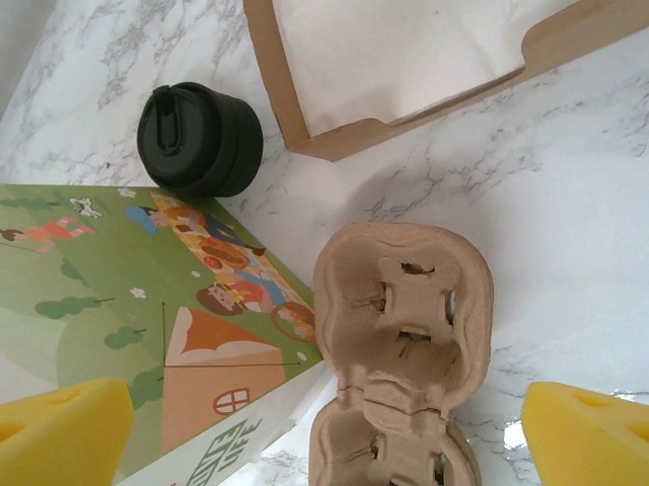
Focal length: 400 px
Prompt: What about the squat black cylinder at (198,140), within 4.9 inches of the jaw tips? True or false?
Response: false

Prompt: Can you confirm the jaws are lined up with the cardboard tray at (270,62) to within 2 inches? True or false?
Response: false

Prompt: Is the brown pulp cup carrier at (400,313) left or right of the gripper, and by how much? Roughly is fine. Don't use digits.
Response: right: two inches

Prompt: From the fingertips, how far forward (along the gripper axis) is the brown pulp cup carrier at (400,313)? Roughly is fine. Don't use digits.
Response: six inches

